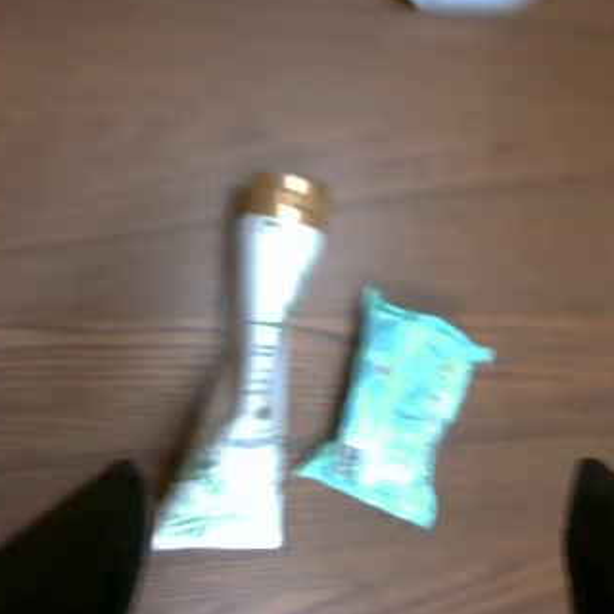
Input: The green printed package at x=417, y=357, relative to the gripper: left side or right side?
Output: My answer: right.
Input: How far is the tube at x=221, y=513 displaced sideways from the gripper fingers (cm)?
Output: From here, 6.5 centimetres left.
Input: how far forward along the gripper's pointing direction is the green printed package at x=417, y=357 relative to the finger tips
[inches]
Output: 9.6 inches or so.
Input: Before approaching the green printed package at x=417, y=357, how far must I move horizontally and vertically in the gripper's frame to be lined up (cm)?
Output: It's 4.3 centimetres right and 13.9 centimetres down.
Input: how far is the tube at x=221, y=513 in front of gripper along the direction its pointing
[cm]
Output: Around 16.9 centimetres to go.
